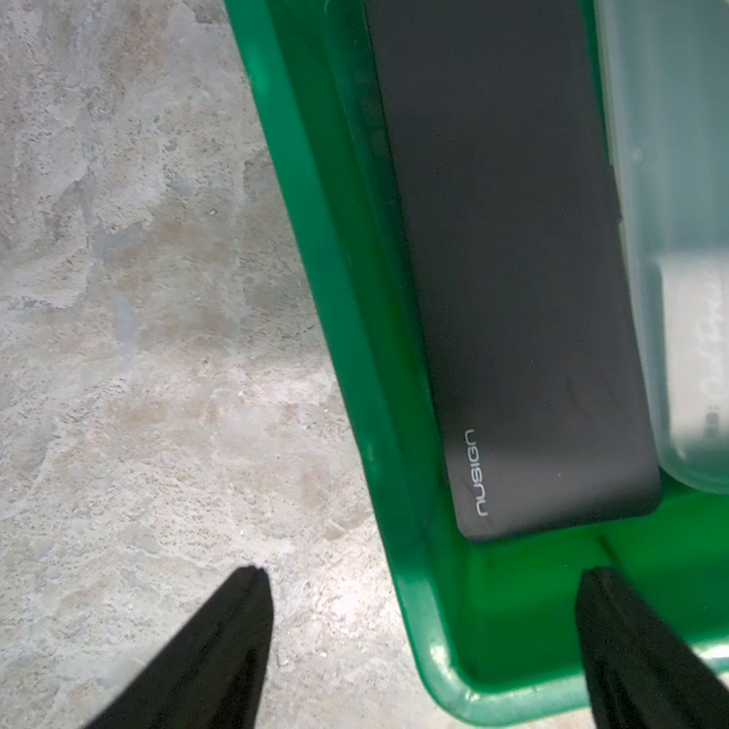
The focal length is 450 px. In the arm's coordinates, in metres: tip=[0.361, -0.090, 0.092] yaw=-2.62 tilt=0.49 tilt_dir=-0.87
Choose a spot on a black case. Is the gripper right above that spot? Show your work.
Black case: at (505, 180)
Where the gripper would land: (435, 534)
Error right in the picture ~ 0.022 m
Error up in the picture ~ 0.098 m
Picture right, in the arm's axes = (cos(yaw), sin(yaw)) = (cos(-2.62), sin(-2.62)) = (-0.867, -0.498)
Picture up, in the arm's axes = (-sin(yaw), cos(yaw)) = (0.498, -0.867)
Move = error right * picture right + error up * picture up = 0.022 * (-0.867, -0.498) + 0.098 * (0.498, -0.867) = (0.030, -0.096) m
Goal = tip + move = (0.361, -0.090) + (0.030, -0.096) = (0.391, -0.186) m
Distance to move = sqrt(0.030**2 + (-0.096)**2) = 0.101 m
Lined up (within 0.02 m)? 0.101 >= 0.02, so no
